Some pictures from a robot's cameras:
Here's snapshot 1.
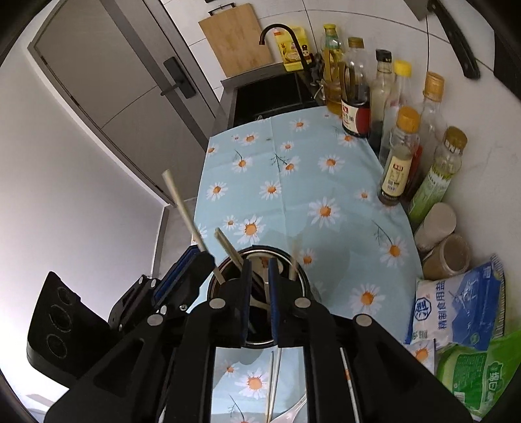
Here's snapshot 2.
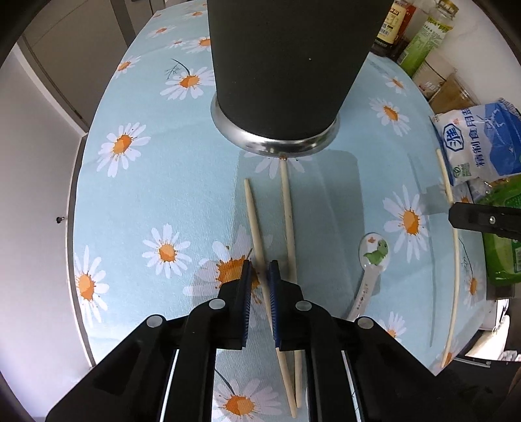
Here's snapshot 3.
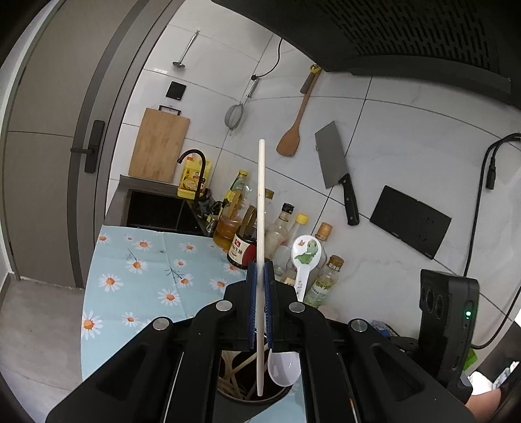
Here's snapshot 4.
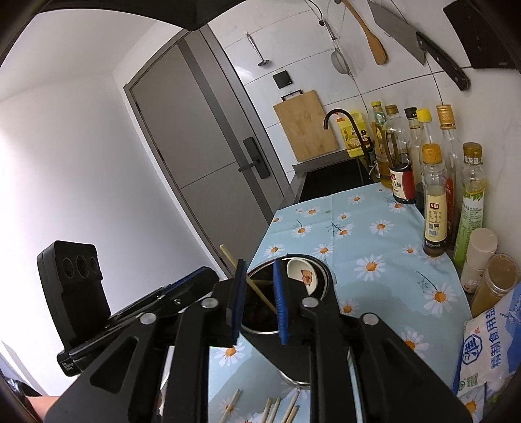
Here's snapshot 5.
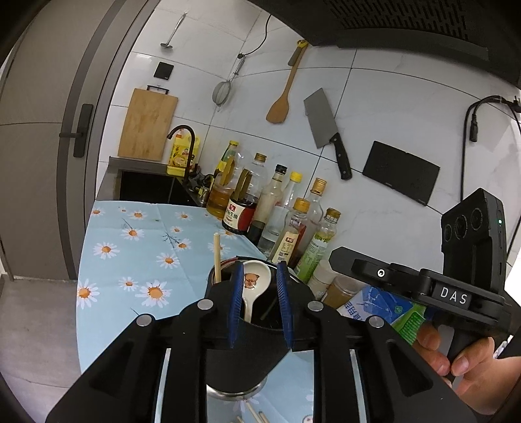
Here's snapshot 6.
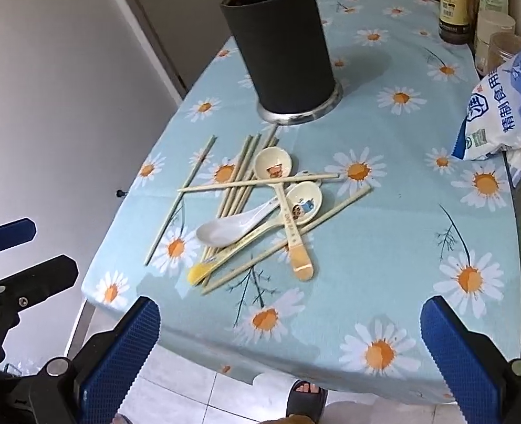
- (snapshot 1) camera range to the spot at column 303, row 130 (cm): 51.8
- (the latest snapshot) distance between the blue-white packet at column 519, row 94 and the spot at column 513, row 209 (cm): 11.5
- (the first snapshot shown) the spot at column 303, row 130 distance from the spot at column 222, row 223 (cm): 33.8
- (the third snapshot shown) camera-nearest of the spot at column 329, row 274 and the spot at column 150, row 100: spot at column 329, row 274
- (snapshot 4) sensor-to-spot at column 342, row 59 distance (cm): 64.9
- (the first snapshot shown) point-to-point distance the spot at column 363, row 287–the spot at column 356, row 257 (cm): 5.6
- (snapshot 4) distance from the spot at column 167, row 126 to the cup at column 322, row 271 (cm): 153.1
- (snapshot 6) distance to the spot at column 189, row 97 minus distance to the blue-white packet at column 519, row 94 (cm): 29.9
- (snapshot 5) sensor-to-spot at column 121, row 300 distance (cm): 24.9
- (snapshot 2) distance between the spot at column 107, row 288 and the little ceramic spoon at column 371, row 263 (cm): 20.5
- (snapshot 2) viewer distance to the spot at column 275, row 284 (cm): 9.6
